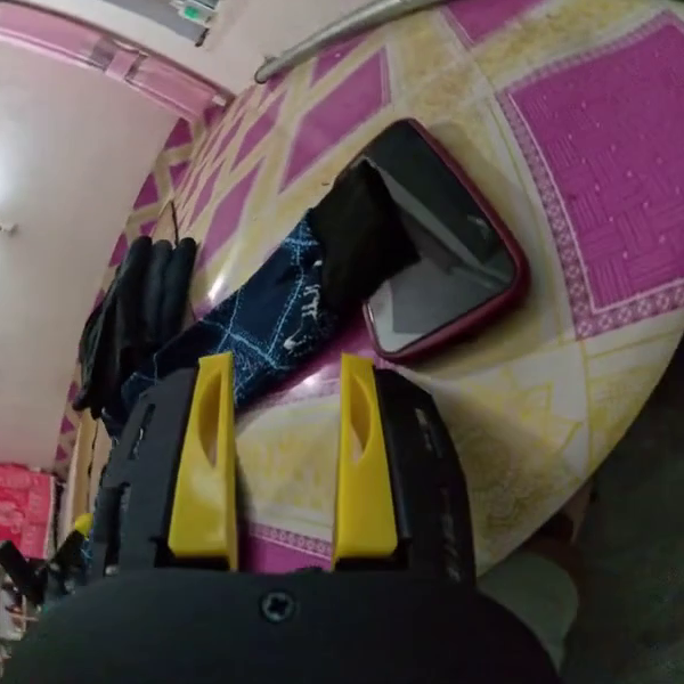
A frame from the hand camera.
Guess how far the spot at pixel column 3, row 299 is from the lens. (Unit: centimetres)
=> 146 centimeters
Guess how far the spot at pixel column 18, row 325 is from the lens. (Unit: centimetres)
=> 161 centimeters
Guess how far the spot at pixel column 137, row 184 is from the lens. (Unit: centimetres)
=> 168 centimeters
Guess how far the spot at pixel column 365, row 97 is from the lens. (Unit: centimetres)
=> 38 centimeters
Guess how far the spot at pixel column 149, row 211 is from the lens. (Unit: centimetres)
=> 180 centimeters
